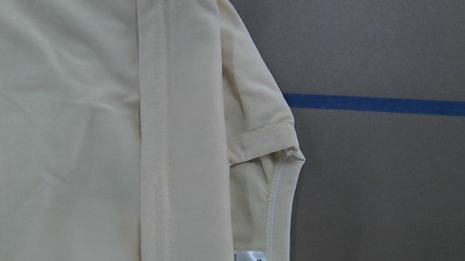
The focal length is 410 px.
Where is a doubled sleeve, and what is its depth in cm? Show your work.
Location: (266, 158)
Opposite edges: (230, 184), (296, 180)
Apparent size = sqrt((296 - 230)^2 + (184 - 180)^2) = 66 px
Real size ≈ 4.5 cm
Depth = focal length * real size / apparent size = 410 * 4.5 / 66 = 28.0 cm
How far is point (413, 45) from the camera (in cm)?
27.8
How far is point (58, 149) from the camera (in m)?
0.281
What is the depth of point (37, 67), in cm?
29.1
